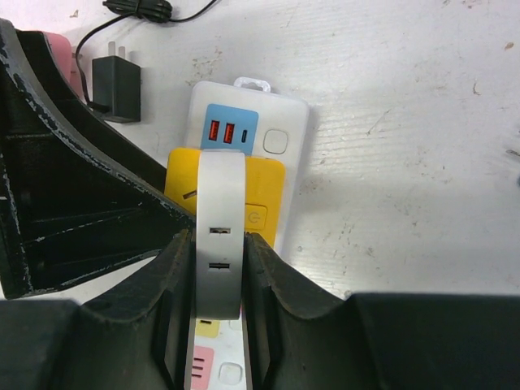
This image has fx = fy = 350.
### Which sits further from the lens, the plug at x=116, y=81 or the yellow cube adapter at x=264, y=168?
plug

### Quick check: width of the plug at x=116, y=81, in centimetres? No need to be exact. Leave out the unit.
4

